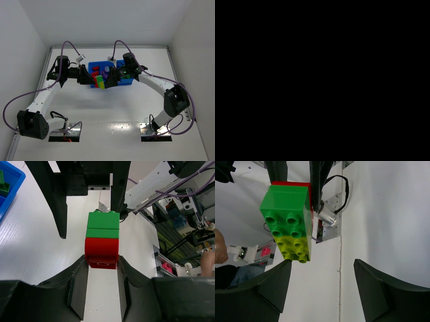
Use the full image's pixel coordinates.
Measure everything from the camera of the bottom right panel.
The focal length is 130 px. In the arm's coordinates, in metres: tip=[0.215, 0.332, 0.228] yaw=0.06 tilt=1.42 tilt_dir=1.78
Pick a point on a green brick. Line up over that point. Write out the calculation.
Green brick: pixel (285, 204)
Spot straight below the gripper: (322, 262)
Gap right in the image ≈ 0.030 m (as if seen from straight overhead; perspective puts the point's pixel left of the landing spot)
Gap up in the image ≈ 0.017 m
Image right, in the arm's axes = (cos(yaw), sin(yaw)) = (cos(0.06), sin(0.06)) = (0.998, 0.060)
Image up, in the arm's axes = (-sin(yaw), cos(yaw)) = (-0.060, 0.998)
Move = gap right × image right + gap up × image up = 0.030 × (0.998, 0.060) + 0.017 × (-0.060, 0.998) = (0.029, 0.019) m
Target = tip + move = (0.215, 0.332) + (0.029, 0.019) = (0.244, 0.351) m
Distance to move = √(0.029² + 0.019²) = 0.035 m
Lined up before the move (within 0.02 m)? 0.035 ≥ 0.02, so no
